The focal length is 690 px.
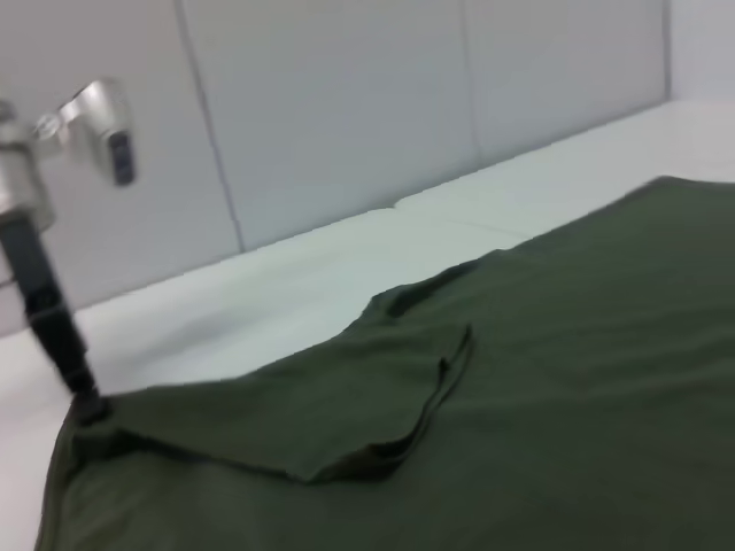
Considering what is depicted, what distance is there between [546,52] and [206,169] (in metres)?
0.545

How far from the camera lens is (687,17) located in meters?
1.107

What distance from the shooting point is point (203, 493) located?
403 mm

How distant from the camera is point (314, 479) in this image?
0.392m

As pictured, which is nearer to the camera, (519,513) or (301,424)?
(519,513)

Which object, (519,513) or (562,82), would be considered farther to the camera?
(562,82)

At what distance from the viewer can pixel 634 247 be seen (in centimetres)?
61.1

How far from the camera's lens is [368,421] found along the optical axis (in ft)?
1.411

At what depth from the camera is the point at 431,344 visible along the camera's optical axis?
50.6 centimetres

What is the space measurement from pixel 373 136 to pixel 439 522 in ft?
2.229

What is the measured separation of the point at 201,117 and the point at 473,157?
408 mm

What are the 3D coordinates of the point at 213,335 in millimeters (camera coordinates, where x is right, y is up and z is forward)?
(-149, -54, 642)

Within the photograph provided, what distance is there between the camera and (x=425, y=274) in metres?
0.672

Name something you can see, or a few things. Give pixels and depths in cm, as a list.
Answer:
- pale panelled wall [343, 102]: 90.9 cm
- shirt [517, 401]: 41.8 cm

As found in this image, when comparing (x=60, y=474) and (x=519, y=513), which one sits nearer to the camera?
(x=519, y=513)

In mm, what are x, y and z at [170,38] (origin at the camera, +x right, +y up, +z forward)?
(-228, 268, 786)

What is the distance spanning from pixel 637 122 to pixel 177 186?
2.335ft

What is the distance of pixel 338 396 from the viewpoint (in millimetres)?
469
